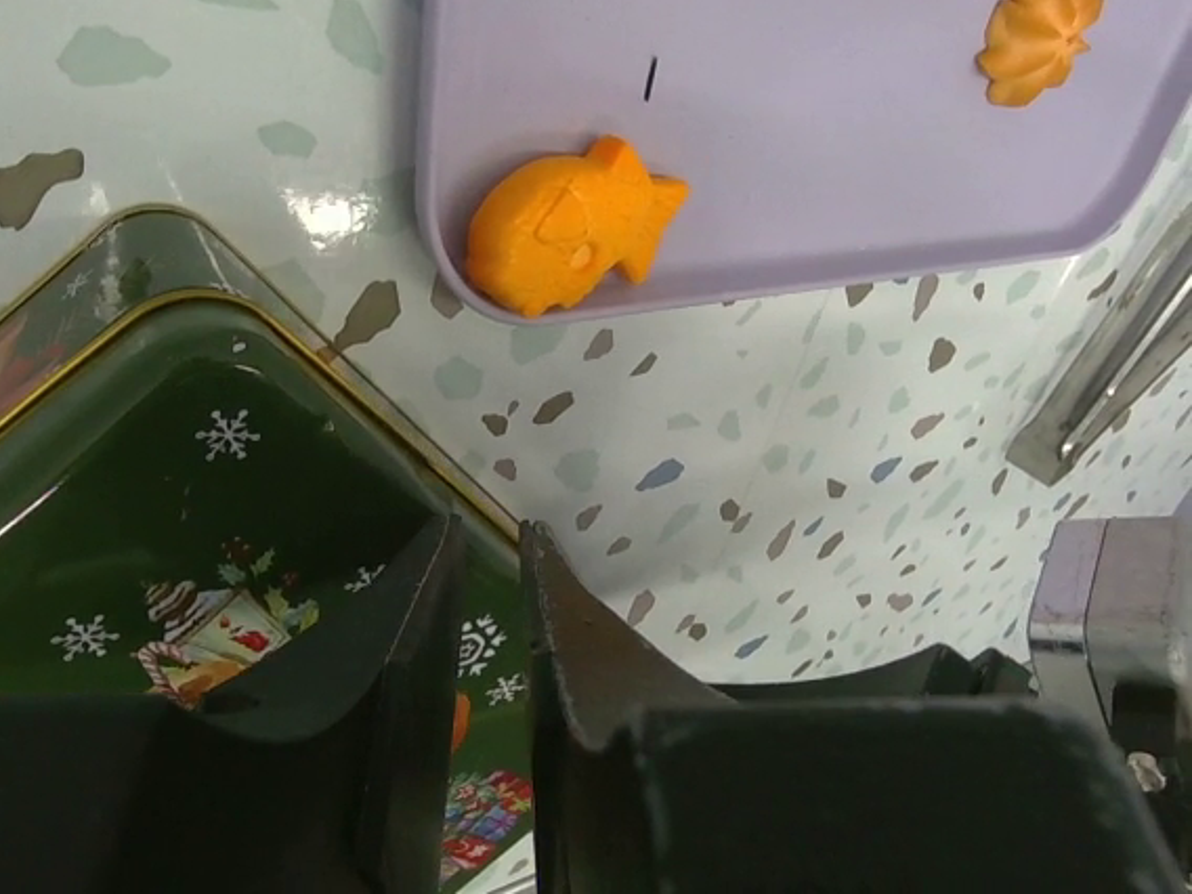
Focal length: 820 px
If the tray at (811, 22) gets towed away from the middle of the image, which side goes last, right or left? Left.
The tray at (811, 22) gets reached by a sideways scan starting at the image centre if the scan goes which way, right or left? Right.
